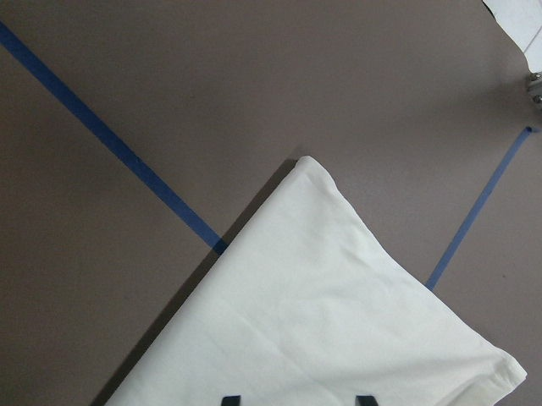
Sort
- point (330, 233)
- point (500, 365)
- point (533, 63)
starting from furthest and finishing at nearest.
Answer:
point (533, 63) → point (500, 365) → point (330, 233)

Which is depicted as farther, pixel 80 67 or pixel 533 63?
pixel 533 63

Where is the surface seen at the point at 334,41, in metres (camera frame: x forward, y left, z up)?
(0.346, -0.056, 0.144)

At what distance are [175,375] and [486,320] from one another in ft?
1.002

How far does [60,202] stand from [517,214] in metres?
0.435

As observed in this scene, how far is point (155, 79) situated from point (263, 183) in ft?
0.355

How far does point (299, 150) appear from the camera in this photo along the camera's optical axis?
0.321 meters

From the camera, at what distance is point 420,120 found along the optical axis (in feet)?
1.241

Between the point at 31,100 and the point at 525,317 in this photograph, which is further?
the point at 525,317

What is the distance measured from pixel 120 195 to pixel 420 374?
0.295 m

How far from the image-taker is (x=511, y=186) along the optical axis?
42.4cm

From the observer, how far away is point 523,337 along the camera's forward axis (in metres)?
0.411

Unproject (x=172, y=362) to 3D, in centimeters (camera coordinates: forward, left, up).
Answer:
(26.3, 6.6, -10.5)

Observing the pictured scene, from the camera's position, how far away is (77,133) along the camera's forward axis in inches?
10.03

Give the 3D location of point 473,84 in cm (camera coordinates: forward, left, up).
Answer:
(41.4, -21.3, 12.8)

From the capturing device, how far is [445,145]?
389 millimetres

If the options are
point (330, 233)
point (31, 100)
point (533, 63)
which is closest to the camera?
point (31, 100)

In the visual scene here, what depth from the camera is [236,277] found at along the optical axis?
11.31 inches

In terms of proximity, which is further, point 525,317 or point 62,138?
point 525,317

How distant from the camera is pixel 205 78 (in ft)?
0.964

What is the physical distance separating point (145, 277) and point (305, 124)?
0.565 ft

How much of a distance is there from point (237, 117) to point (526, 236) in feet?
1.126

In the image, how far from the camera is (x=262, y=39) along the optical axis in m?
0.317
